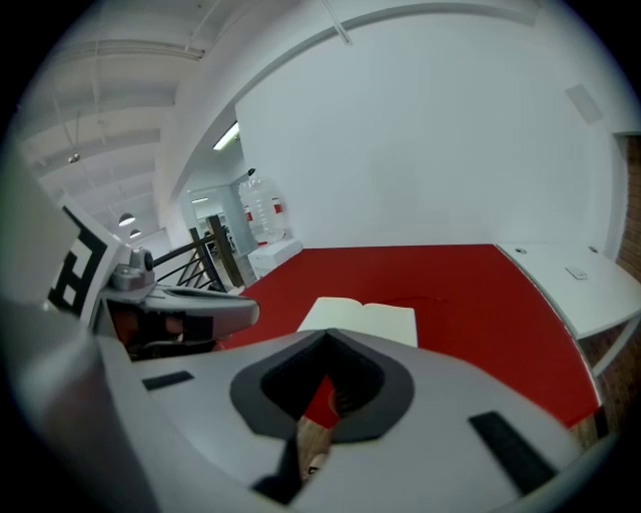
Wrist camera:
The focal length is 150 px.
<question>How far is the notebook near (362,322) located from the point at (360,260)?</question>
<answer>about 41.1 cm</answer>
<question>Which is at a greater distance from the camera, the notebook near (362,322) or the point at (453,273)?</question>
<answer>the point at (453,273)</answer>
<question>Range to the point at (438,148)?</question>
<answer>about 52.2 cm</answer>
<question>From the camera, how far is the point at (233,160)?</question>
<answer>about 355.1 cm</answer>
